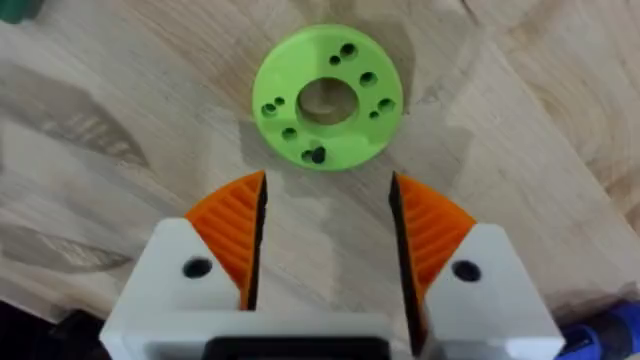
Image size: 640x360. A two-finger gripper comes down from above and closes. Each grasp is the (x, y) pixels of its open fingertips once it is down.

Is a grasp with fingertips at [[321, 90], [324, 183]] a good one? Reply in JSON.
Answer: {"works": true}

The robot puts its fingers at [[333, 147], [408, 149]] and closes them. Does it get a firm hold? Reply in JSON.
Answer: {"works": false, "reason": "finger_hits_object"}

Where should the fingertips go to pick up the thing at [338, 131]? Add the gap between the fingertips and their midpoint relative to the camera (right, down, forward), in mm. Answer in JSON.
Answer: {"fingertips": [[333, 97], [415, 97]], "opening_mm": 50, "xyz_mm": [31, -48, 227]}

